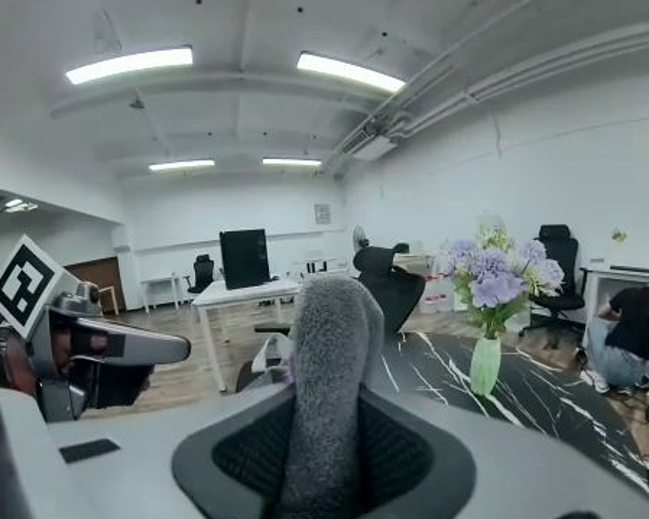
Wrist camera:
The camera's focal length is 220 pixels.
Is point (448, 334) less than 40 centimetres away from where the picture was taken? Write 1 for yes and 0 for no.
0

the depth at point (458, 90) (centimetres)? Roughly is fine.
230 centimetres

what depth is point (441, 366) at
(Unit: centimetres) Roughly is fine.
46 centimetres

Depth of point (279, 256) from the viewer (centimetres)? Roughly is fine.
532 centimetres

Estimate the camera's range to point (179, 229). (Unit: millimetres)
4591 millimetres

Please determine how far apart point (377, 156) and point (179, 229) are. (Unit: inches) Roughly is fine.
186 inches

